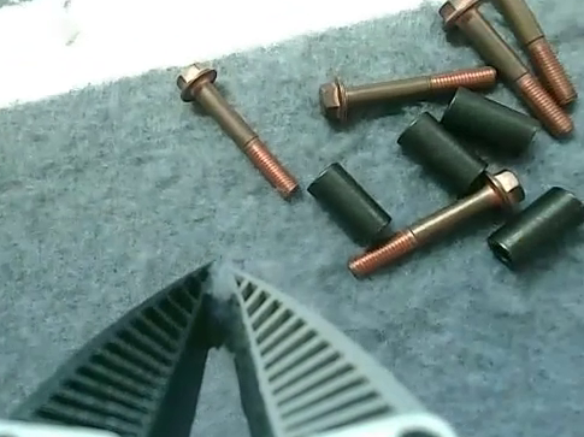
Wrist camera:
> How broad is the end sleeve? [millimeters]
15
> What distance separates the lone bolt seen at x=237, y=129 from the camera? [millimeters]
245
